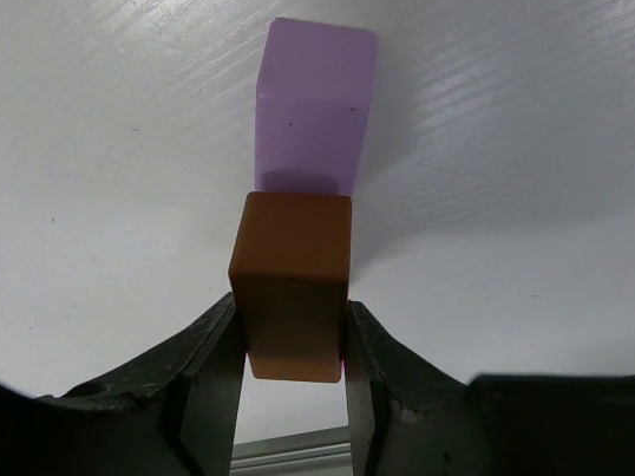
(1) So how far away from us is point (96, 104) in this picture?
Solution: I'd say 15.2 centimeters.
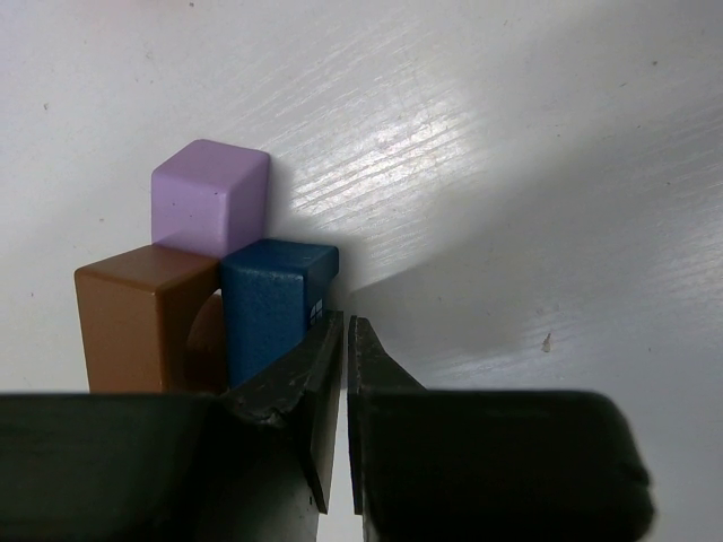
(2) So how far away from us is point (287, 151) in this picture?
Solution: I'd say 15.2 centimeters.
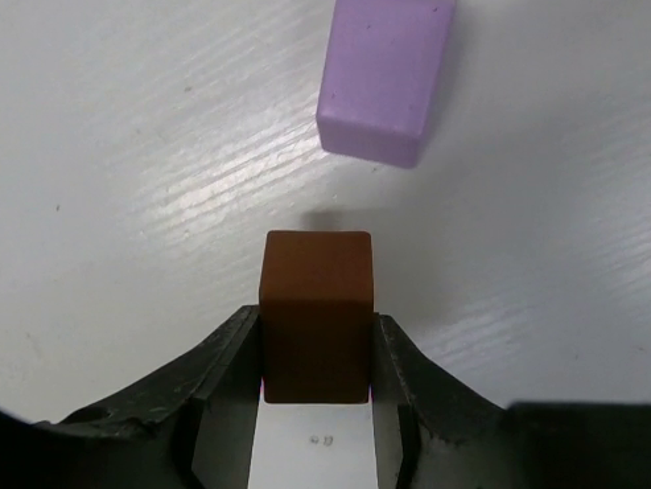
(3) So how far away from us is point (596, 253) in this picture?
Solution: I'd say 15.9 centimeters.
